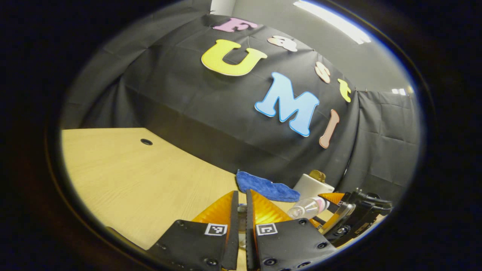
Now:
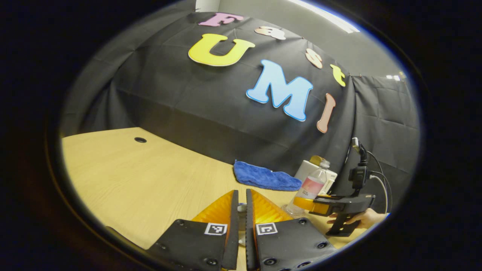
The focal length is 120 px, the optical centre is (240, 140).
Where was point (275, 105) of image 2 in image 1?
[282, 119]
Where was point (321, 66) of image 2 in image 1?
[328, 81]
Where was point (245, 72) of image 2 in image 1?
[255, 83]
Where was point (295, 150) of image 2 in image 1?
[296, 164]
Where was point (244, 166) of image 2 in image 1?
[247, 177]
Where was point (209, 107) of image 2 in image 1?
[217, 116]
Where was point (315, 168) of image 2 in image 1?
[313, 182]
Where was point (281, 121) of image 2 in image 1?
[285, 135]
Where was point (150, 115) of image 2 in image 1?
[157, 118]
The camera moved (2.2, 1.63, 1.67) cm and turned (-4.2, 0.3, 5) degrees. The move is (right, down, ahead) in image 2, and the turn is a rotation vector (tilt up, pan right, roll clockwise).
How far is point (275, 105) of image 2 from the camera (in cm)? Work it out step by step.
Match in image 1: (282, 119)
Lens distortion: too large to triangulate
Estimated depth ≈ 60.7 cm
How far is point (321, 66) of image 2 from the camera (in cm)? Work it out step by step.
Match in image 1: (328, 81)
Lens distortion: too large to triangulate
Estimated depth ≈ 63.0 cm
